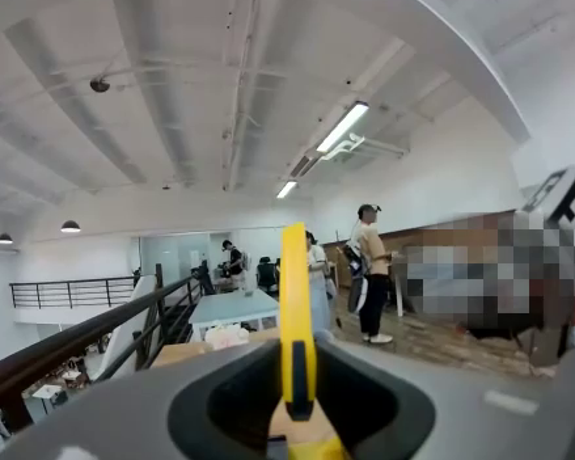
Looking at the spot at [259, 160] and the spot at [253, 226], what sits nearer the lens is the spot at [259, 160].
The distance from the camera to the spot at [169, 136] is 332 cm.
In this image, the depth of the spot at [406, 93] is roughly 224 cm.
